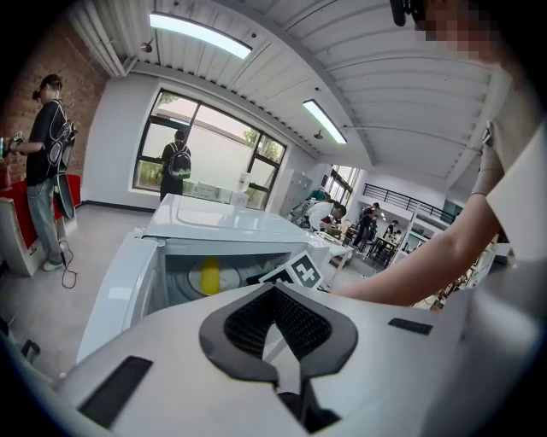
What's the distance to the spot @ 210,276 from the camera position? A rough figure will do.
1 ft
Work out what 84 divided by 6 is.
84 divided by 6 is 14.
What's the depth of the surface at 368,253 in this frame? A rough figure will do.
12 ft
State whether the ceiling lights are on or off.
They are on.
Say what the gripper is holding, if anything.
The gripper doesn't appear to be holding anything.
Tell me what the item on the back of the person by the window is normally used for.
Carrying belongings.
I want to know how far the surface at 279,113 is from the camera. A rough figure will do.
8 ft
